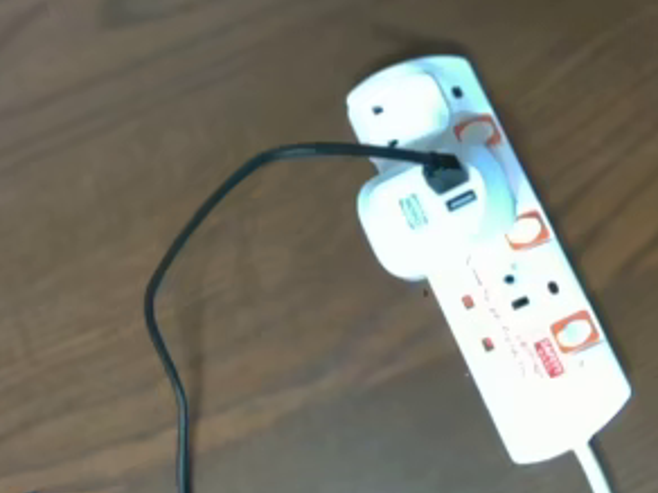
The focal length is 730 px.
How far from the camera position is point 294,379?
389mm

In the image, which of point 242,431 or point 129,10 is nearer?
point 242,431

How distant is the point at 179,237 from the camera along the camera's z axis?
416mm

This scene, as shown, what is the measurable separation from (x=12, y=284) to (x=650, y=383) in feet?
1.164

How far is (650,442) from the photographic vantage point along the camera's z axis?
340mm

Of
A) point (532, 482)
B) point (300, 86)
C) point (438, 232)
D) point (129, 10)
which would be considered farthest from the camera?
point (129, 10)

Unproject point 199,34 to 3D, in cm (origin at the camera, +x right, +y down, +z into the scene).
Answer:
(-7.3, -12.1, 43.3)

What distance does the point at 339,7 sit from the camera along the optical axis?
0.414 metres

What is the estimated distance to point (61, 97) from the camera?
44.9cm

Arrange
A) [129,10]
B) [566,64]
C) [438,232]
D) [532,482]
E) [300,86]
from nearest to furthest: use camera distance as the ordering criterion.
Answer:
[438,232]
[532,482]
[566,64]
[300,86]
[129,10]

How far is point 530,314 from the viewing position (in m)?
0.339

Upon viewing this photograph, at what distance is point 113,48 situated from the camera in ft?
1.461

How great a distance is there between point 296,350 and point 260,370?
0.074 feet

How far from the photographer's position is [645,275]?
353 millimetres

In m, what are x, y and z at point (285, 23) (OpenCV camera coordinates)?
(-0.023, -0.125, 0.421)

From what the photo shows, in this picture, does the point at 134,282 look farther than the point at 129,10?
No

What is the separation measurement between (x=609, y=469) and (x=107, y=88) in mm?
347

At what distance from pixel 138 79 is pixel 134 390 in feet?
0.583

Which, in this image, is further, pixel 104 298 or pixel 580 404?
pixel 104 298

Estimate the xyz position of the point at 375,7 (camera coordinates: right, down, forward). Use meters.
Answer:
(0.027, -0.132, 0.409)

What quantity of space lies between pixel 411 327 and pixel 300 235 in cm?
7.8

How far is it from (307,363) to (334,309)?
0.032 m

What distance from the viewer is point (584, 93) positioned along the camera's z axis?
0.374m
